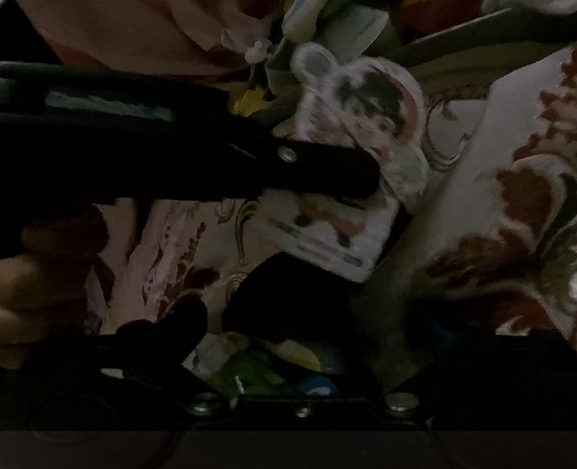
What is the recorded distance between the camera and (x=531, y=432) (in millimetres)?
41

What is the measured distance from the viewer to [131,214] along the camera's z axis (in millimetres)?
567

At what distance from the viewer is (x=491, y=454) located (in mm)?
40

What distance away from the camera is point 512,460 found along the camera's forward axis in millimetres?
37

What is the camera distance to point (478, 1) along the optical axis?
0.141 m

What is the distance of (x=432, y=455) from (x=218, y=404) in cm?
4.2

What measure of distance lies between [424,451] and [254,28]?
0.431 metres

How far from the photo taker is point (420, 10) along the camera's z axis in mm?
175

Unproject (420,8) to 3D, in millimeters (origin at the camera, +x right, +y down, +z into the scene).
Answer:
(84, -155, 174)

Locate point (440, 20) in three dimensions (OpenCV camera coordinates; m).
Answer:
(0.094, -0.141, 0.166)

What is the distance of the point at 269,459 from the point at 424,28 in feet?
0.774

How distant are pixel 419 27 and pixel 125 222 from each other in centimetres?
56.3

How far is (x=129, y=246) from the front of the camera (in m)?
0.586

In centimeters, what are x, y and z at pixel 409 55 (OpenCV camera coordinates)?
(7.4, -11.6, 18.0)

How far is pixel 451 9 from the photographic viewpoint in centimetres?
15.8

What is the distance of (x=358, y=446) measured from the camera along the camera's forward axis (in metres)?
0.048
